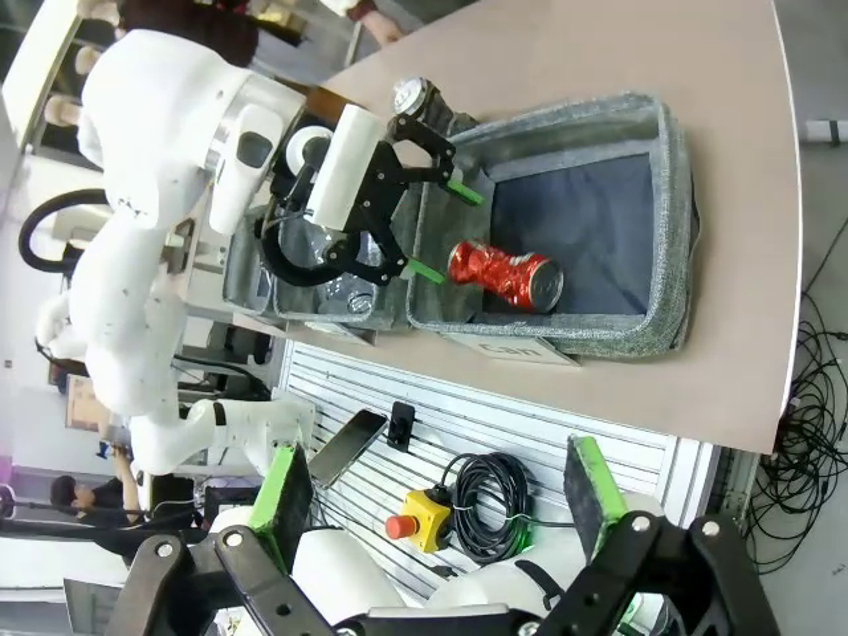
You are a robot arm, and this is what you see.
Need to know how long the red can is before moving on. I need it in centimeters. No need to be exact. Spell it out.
Twelve centimetres
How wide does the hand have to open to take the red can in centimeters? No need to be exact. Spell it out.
Five centimetres
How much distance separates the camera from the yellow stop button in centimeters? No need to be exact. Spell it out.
Seventy centimetres
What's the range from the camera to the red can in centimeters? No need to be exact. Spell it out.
Forty-six centimetres
